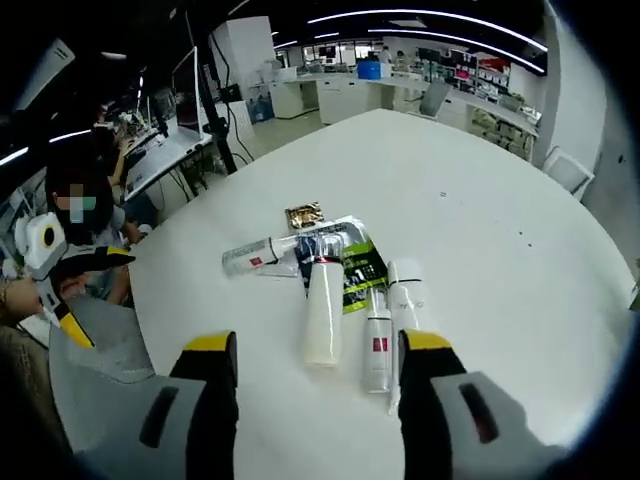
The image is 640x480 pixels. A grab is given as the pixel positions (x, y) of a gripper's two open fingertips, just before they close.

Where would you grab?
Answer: [[301, 312], [352, 314]]

